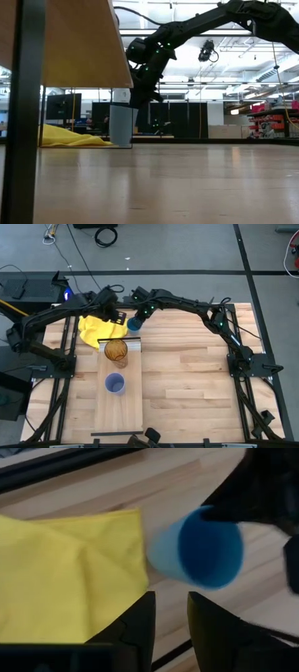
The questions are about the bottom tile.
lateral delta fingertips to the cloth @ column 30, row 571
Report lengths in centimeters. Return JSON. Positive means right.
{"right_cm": -15.4}

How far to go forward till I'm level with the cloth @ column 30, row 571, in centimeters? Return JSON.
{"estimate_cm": 13.9}

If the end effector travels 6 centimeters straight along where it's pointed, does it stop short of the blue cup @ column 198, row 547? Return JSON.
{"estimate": true}

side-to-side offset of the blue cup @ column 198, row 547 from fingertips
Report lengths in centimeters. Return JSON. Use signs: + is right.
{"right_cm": 3.9}

